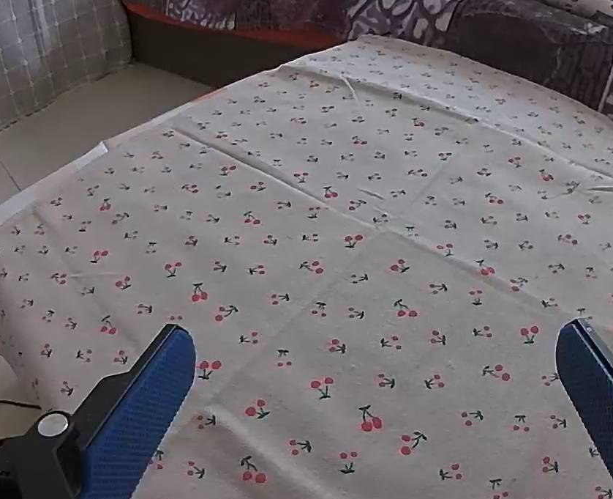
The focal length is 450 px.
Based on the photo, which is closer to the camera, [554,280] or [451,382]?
[451,382]

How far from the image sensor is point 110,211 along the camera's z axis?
40.2cm

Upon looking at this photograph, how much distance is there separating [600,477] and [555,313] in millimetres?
130

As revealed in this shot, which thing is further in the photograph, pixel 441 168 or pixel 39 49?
pixel 39 49

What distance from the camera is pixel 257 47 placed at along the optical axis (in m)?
0.942

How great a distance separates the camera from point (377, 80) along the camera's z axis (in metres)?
0.537

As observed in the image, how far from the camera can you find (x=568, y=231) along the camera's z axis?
0.345 metres

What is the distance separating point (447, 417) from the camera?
24.8 cm

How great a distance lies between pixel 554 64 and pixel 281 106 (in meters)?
0.400

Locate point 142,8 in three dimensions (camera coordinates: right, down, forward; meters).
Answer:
(-0.523, -0.700, 1.158)

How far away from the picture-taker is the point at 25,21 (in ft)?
3.354

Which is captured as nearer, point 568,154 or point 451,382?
point 451,382

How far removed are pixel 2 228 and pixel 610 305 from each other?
56.5 cm

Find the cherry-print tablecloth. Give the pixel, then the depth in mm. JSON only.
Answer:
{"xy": [355, 247], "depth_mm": 355}

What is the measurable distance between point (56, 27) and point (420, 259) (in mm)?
1342

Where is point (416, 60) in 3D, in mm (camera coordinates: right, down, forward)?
(156, -276, 604)

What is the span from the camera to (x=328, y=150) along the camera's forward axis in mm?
450

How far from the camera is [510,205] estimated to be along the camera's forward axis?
1.225ft
